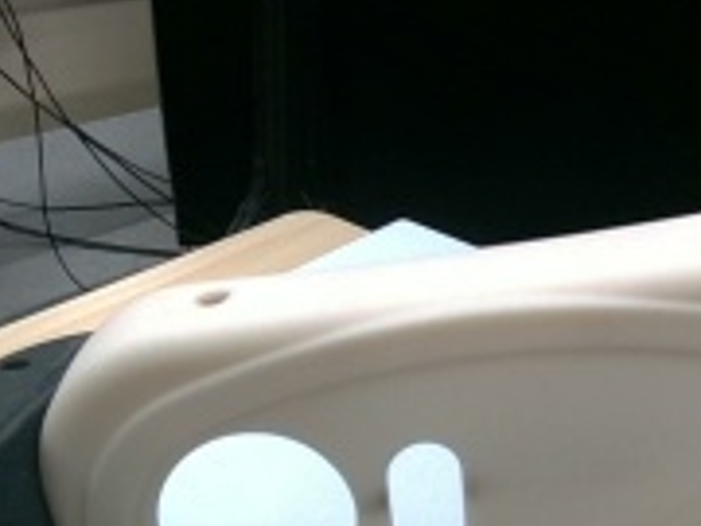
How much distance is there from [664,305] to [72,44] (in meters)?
1.751

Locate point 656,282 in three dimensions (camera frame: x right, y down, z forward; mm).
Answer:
(27, 2, 74)

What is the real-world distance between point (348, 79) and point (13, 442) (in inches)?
53.54

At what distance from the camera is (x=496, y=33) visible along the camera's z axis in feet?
3.814

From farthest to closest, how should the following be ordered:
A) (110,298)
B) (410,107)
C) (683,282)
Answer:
(410,107)
(110,298)
(683,282)

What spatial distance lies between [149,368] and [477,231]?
1261 mm

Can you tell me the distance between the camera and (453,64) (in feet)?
4.058

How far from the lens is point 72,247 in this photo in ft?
6.444

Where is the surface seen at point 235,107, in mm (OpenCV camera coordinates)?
(-194, -265, 1485)

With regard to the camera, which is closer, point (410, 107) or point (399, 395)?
point (399, 395)

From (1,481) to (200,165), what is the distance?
1483mm

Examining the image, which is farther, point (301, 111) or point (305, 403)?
point (301, 111)

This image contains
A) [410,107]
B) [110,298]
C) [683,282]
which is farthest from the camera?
[410,107]

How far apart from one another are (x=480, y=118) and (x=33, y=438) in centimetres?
119.8

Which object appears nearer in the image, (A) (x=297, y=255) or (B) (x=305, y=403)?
(B) (x=305, y=403)

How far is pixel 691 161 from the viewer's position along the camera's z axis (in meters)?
1.012

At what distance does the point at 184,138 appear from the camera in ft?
4.893

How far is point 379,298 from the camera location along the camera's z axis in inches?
2.97

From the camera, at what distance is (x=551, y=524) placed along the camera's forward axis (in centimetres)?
8.1

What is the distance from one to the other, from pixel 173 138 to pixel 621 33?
783 millimetres

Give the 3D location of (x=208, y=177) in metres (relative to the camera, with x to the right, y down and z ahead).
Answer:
(-0.251, -0.151, 1.543)

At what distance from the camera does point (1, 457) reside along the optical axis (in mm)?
74

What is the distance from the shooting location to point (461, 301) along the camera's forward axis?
0.244 feet
